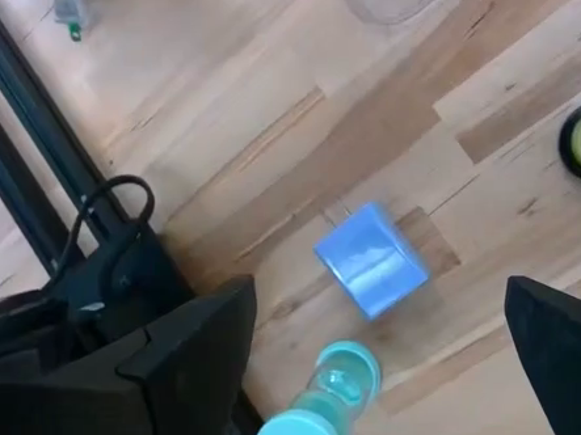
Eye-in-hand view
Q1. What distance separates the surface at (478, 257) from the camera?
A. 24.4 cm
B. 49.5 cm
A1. A. 24.4 cm

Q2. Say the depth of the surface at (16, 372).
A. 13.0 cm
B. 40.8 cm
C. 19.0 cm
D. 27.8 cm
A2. C. 19.0 cm

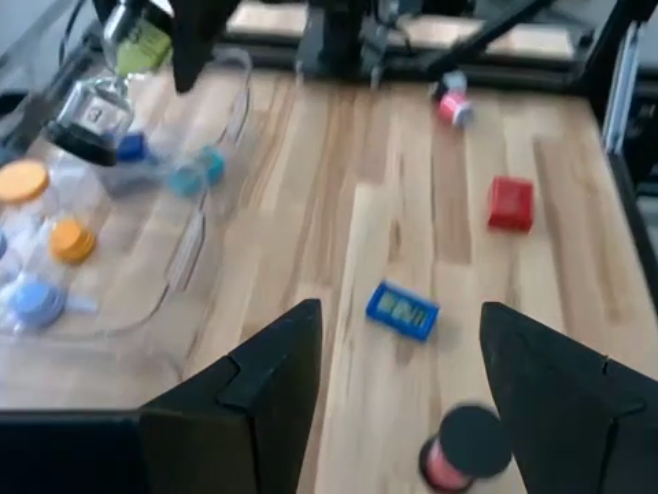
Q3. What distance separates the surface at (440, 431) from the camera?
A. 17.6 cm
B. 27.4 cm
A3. B. 27.4 cm

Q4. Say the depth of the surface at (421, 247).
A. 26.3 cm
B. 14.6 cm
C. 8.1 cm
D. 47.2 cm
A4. D. 47.2 cm

